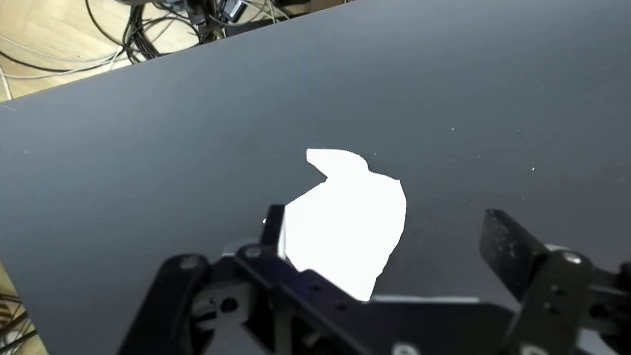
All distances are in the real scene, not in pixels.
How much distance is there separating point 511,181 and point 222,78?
0.461m

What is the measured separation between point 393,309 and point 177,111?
49.0 cm

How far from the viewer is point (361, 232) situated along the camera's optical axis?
0.560 m

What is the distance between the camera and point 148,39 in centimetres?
135.7

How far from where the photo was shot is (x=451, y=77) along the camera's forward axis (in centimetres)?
52.6

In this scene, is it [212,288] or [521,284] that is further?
[521,284]

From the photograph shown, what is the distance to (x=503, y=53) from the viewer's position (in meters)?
0.525

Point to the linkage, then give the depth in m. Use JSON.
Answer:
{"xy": [318, 303], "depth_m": 0.086}

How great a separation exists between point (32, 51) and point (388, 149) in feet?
5.080

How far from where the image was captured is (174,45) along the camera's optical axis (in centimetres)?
138.5

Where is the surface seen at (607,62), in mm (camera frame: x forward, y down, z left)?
(537, -173, -430)

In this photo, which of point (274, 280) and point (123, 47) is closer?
point (274, 280)

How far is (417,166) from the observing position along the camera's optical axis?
0.545 metres

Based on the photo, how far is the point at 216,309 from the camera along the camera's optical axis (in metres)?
0.113

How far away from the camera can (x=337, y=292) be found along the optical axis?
0.091m

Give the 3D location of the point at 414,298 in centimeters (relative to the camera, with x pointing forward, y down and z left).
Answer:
(58.9, 19.4, -15.9)

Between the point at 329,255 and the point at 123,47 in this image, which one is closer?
the point at 329,255

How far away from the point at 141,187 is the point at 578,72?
66.5 cm
